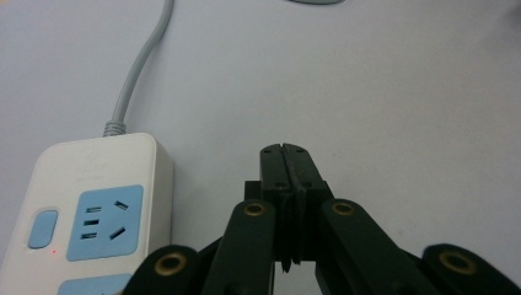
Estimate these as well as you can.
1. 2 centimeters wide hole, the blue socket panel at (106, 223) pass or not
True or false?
false
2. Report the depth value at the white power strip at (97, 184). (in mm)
142 millimeters
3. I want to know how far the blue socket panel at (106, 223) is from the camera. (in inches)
5.2 inches
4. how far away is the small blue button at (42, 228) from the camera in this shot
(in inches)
5.2 inches
